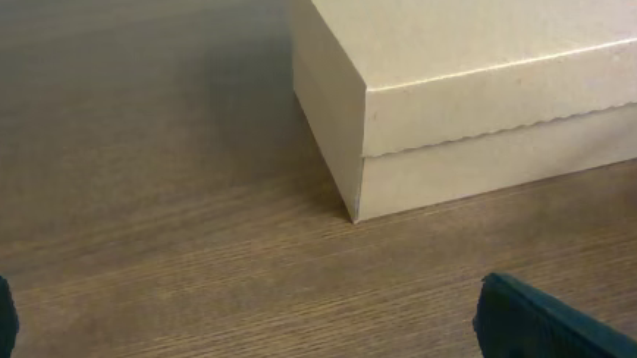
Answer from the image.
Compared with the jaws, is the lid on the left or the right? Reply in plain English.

My answer: right.

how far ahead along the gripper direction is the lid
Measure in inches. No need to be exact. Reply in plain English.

Around 6 in forward.

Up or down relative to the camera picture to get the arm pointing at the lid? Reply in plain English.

Shift up.

